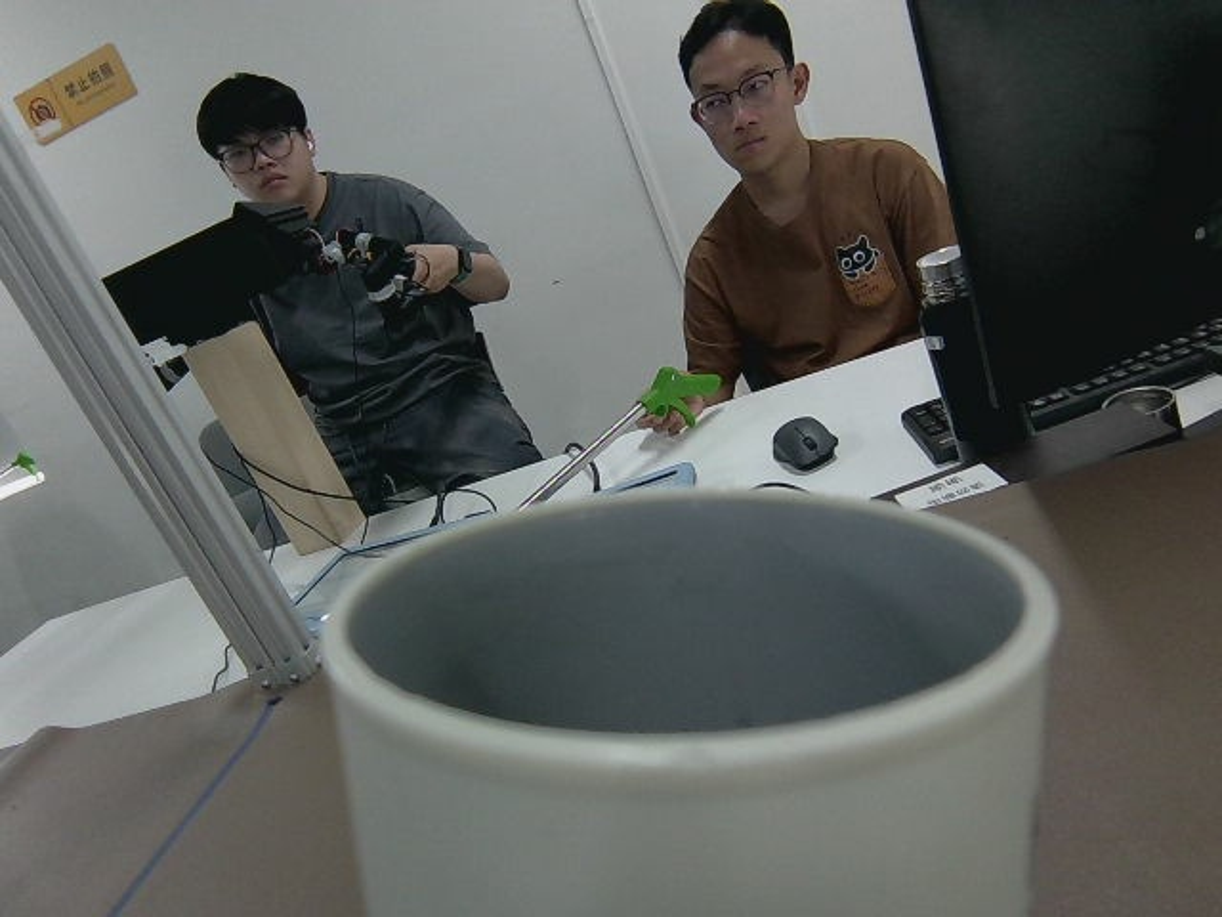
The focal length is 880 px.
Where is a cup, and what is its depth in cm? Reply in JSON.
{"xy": [705, 767], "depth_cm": 7.6}
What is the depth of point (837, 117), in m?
2.35
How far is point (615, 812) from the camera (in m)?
0.08
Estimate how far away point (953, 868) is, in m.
0.09
